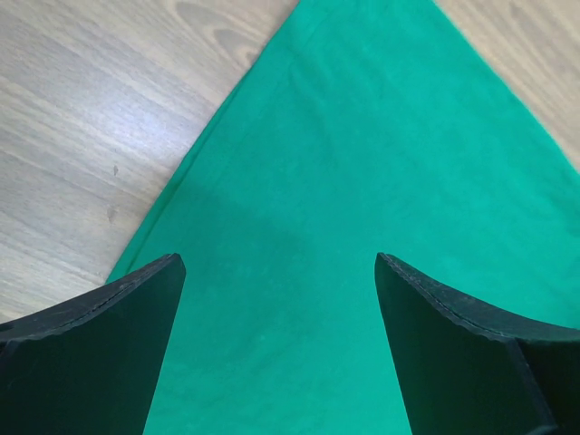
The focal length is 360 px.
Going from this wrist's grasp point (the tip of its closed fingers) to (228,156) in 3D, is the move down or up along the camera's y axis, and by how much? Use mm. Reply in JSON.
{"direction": "up", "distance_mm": 60}

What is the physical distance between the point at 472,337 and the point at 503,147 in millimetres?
294

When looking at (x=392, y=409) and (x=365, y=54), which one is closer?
(x=365, y=54)

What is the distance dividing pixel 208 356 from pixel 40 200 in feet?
0.471

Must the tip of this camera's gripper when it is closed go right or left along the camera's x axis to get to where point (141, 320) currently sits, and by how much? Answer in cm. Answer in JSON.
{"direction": "left", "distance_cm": 4.2}

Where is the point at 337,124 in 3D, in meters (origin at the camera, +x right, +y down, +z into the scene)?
(0.033, -0.071, 0.256)

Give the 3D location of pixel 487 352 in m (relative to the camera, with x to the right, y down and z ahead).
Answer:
(0.037, 0.025, 0.067)

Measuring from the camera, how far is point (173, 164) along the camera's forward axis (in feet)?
0.731

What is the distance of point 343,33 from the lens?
249mm

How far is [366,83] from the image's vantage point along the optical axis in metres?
0.259

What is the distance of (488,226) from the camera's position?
31.5 centimetres

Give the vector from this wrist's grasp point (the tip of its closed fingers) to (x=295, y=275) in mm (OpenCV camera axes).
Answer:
(8, 23, 110)

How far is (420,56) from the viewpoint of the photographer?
0.890ft

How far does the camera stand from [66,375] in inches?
2.94

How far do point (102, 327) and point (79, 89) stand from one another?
17.0 centimetres

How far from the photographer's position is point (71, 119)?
20.2 centimetres

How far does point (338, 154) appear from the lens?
0.259 m

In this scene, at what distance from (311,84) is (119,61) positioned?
0.398 feet

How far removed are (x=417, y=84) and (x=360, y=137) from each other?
65mm

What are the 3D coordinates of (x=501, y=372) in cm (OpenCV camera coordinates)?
(3.7, 2.7, 6.3)

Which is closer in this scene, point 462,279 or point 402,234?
point 402,234

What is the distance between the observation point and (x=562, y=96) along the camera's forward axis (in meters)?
0.327

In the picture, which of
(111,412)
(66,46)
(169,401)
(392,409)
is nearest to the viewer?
(111,412)

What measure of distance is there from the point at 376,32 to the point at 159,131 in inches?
6.71

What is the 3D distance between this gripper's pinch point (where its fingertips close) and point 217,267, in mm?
102

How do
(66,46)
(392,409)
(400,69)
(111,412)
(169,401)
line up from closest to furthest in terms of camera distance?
(111,412) → (66,46) → (169,401) → (400,69) → (392,409)
